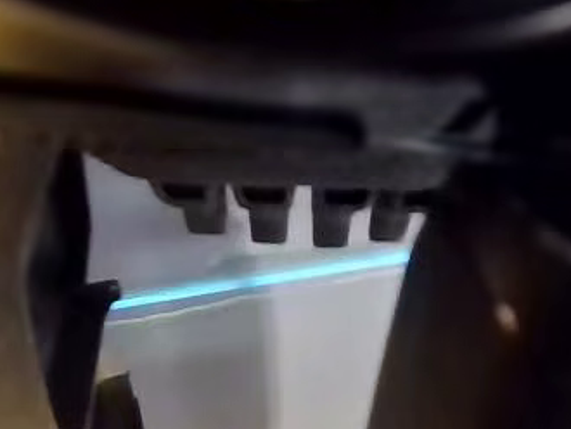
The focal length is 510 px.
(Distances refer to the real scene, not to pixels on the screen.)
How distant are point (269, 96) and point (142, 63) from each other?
0.012 meters

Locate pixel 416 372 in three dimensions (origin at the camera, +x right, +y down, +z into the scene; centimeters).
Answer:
(1.5, 1.8, 5.7)

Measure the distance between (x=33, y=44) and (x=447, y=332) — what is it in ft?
0.162

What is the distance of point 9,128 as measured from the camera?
0.061 metres

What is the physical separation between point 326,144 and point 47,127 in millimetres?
31

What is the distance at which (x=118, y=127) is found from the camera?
0.193 ft

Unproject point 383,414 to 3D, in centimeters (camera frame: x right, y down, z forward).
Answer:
(1.3, 2.6, 6.4)

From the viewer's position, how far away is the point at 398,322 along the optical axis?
0.065 m

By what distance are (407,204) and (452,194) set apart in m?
0.029

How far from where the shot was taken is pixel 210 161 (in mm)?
67

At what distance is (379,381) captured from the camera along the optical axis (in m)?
0.069

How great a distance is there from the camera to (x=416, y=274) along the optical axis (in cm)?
6.3

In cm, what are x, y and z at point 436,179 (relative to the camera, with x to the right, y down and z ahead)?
(1.8, -0.4, 6.3)

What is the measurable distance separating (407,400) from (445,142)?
30mm

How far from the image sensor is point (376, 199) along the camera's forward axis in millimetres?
91

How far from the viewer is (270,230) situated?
0.377ft

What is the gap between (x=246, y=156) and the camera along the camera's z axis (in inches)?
2.51
